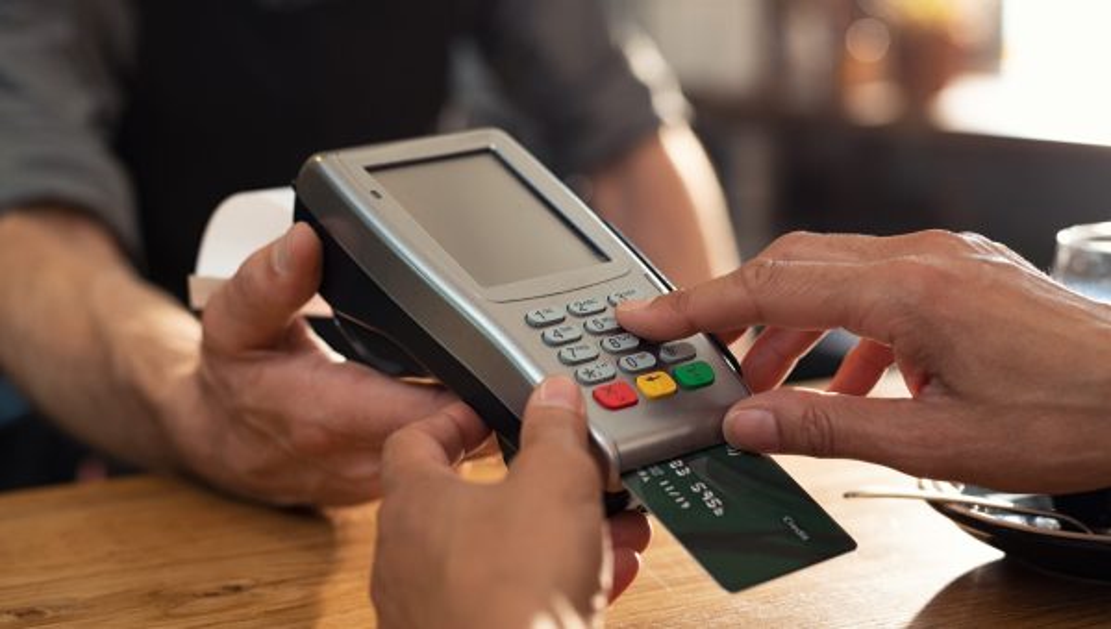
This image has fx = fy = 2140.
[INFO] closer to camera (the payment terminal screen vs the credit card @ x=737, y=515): the credit card
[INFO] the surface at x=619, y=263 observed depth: 90.2 cm
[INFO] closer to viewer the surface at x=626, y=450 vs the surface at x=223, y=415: the surface at x=626, y=450
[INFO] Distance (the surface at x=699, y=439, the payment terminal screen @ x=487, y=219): 15.6 cm
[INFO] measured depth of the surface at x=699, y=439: 81.6 cm
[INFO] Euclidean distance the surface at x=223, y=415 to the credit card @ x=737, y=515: 32.8 cm
